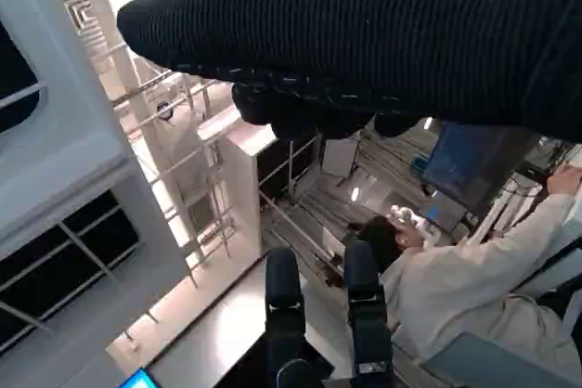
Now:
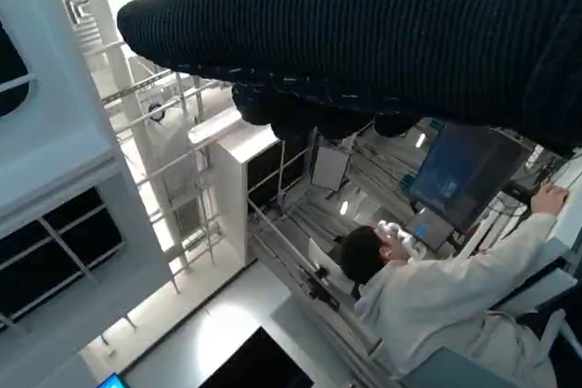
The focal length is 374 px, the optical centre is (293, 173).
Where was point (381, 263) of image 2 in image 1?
[398, 251]
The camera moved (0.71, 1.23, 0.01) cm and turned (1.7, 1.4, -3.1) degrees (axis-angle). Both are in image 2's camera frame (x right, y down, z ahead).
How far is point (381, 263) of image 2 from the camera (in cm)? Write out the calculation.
Match in image 1: (398, 251)
Lens distortion: small
Corrected for the turn = (398, 251) rotated by (-1.7, -1.4, 3.1) degrees = (384, 267)
Shift in y = 267 − 263 = 4 px, too small to triangulate
Depth by eye ≈ 114.2 cm
